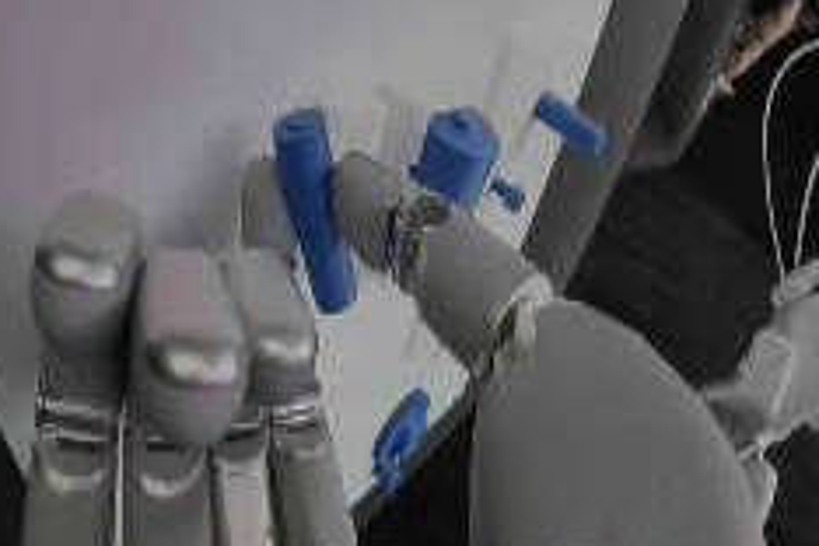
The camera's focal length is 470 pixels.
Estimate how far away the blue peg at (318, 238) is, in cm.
13.4
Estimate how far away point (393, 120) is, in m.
0.176
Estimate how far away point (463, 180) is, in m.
0.164
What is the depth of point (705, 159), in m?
2.206
